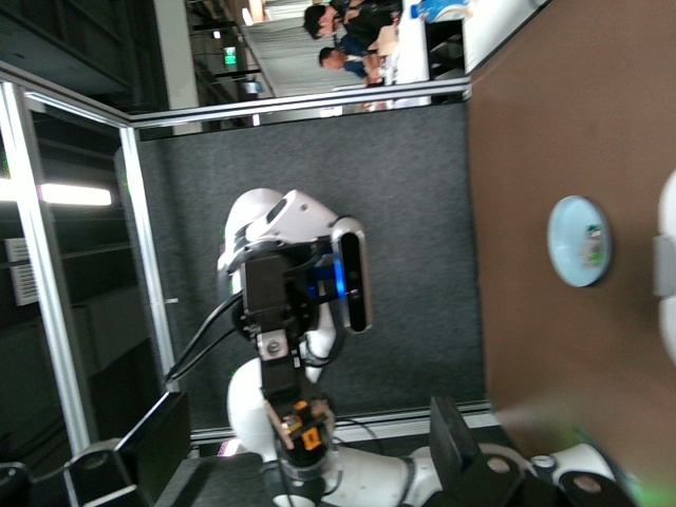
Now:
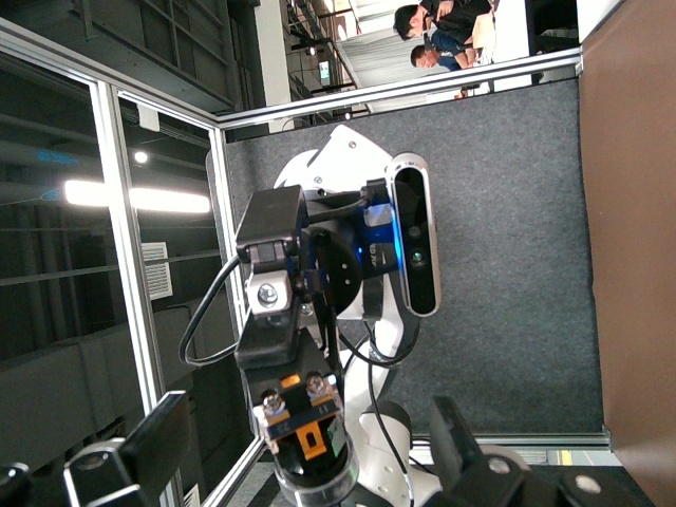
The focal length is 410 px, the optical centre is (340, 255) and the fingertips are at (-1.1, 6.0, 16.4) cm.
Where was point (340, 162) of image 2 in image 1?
[295, 220]
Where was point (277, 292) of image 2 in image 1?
[280, 345]
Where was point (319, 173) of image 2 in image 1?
[278, 229]
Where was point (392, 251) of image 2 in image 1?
[333, 285]
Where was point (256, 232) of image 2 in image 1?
[260, 303]
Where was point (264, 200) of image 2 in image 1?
[258, 272]
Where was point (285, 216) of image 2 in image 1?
[277, 288]
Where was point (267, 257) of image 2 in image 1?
[269, 320]
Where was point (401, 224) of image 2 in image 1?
[345, 272]
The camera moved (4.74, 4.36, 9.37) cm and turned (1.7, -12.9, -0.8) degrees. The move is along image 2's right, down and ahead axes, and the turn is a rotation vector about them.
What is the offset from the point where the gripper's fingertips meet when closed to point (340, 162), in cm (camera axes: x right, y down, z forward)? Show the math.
Same point in image 1: (295, 220)
Lens distortion: small
With the camera's turn undone = (295, 220) rotated by (-1.7, 12.9, 0.8) degrees = (388, 232)
Shift in y = 232 - 162 = 70 px
Pixels from centre = 232 - 255 = -23 px
Depth = (focal length * move down - pixels from centre * move ahead) / shift = (410 * 4.36 - (-23) * 9.37) / 70 = (1787.6 - (-215.51)) / 70 = 2003.11 / 70 = 28.6 cm
Right of the camera = (x - centre x) * depth / focal length = (340 - 340) * 28.6 / 410 = 0.0 cm
Down from the camera = (y - centre y) * depth / focal length = (162 - 255) * 28.6 / 410 = -6.5 cm
Offset = (right, down, depth) - fingertips = (0.0, -6.5, 28.6) - (-1.1, 6.0, 16.4) = (1.1, -12.5, 12.2) cm
Between the fingers? no
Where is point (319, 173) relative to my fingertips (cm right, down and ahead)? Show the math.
Same point in image 1: (278, 229)
Lens distortion: small
With the camera's turn undone = (278, 229) rotated by (-1.7, 12.9, 0.8) degrees = (371, 241)
Shift in y = 241 - 173 = 68 px
Pixels from centre = 241 - 255 = -14 px
Depth = (focal length * move down - pixels from centre * move ahead) / shift = (410 * 4.36 - (-14) * 9.37) / 68 = (1787.6 - (-131.18)) / 68 = 1918.78 / 68 = 28.2 cm
Right of the camera = (x - centre x) * depth / focal length = (319 - 340) * 28.2 / 410 = -1.4 cm
Down from the camera = (y - centre y) * depth / focal length = (173 - 255) * 28.2 / 410 = -5.6 cm
Offset = (right, down, depth) - fingertips = (-1.4, -5.6, 28.2) - (-1.1, 6.0, 16.4) = (-0.3, -11.6, 11.8) cm
Between the fingers? no
